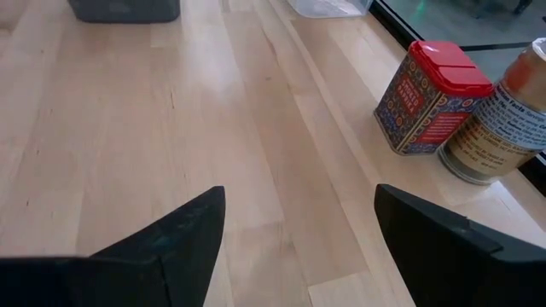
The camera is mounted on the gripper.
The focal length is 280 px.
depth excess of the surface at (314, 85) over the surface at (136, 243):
25 cm
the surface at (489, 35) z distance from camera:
248 cm
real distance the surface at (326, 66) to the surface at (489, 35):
302 cm
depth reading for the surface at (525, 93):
19 cm
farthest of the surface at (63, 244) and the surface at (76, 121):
the surface at (76, 121)
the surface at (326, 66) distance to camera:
34 cm
